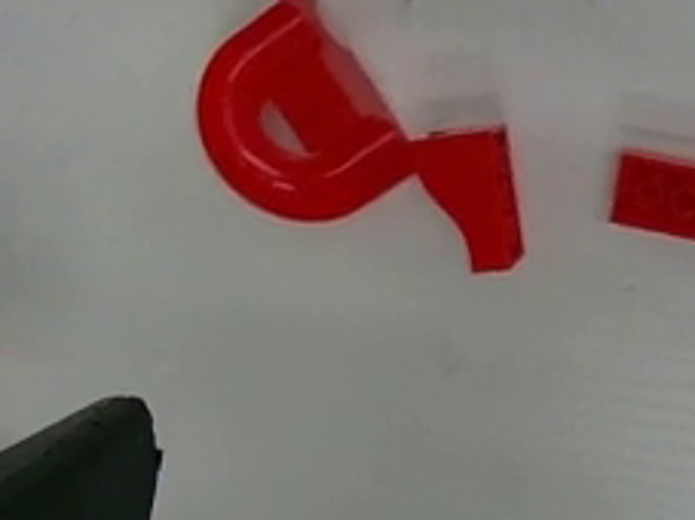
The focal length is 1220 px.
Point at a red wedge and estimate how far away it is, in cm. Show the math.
Pixel: (476, 194)
Endpoints: (458, 132), (478, 271)
Span in the image = sqrt((478 - 458)^2 + (271 - 132)^2) = 140 px
True span ≈ 3.1 cm
Depth = focal length * true span / span in the image = 1220 * 3.1 / 140 = 27.0 cm
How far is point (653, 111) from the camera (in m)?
0.271
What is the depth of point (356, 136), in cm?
27.5
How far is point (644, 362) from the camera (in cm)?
28.5
